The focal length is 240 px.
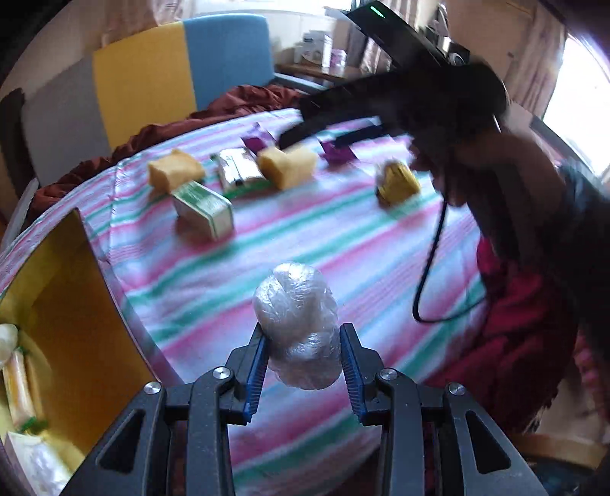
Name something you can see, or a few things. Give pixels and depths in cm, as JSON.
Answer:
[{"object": "wrapped ball", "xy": [297, 324], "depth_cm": 10.5}]

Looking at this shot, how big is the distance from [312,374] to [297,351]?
18 millimetres

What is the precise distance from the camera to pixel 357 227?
24.6 cm

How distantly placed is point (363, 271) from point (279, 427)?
0.493ft

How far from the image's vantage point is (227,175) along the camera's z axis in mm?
254

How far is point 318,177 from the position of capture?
0.978 feet

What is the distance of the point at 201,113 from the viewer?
1.628ft

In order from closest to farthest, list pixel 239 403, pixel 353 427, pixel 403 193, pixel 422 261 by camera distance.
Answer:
1. pixel 239 403
2. pixel 353 427
3. pixel 422 261
4. pixel 403 193

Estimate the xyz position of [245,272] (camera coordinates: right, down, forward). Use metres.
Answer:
(-0.051, 0.006, 0.201)

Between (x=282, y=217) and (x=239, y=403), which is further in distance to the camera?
(x=282, y=217)

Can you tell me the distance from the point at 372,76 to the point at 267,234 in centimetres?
17.1

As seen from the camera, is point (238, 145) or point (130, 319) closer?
point (130, 319)

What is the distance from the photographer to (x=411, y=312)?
0.190 m

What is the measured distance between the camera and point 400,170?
0.796ft

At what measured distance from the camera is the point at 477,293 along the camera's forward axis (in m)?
0.208

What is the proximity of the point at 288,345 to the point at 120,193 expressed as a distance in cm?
34.6

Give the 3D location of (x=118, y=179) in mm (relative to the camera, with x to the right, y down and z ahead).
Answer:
(-312, -146, 282)

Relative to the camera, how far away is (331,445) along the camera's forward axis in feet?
0.419
